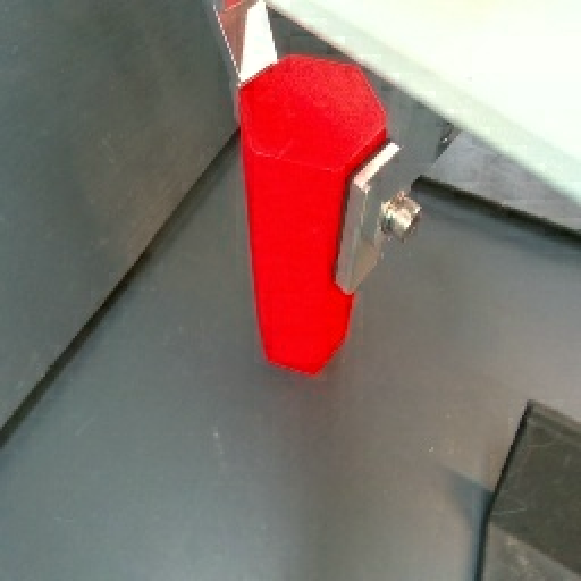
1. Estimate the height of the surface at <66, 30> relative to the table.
0.080 m
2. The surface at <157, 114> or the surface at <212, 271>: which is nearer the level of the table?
The surface at <212, 271>
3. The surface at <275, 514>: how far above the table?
0.000 m
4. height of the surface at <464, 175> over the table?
0.017 m
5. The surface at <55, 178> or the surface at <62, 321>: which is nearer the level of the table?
The surface at <62, 321>
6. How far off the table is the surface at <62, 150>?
0.053 m
